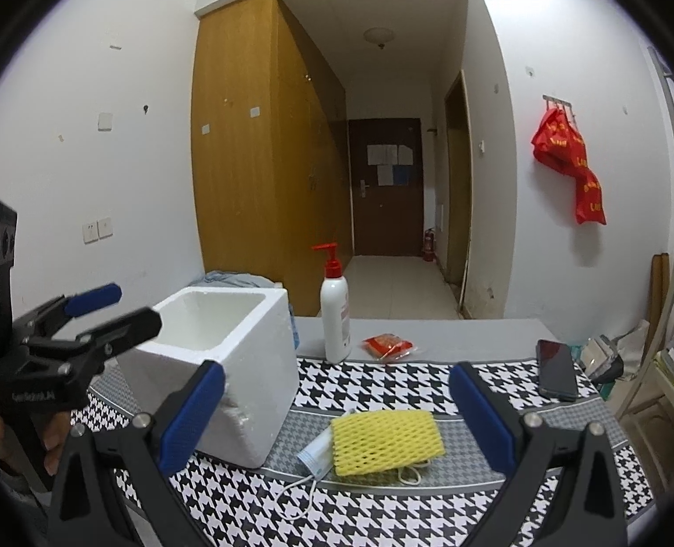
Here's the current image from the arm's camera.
In camera coordinates, the spot at (375, 88) has a depth of 3.21 meters.
A straight line from the spot at (296, 103) to the spot at (363, 312) would be 1.76 meters long.
From the viewpoint of this photo, the spot at (363, 312) is 2.28 meters away.
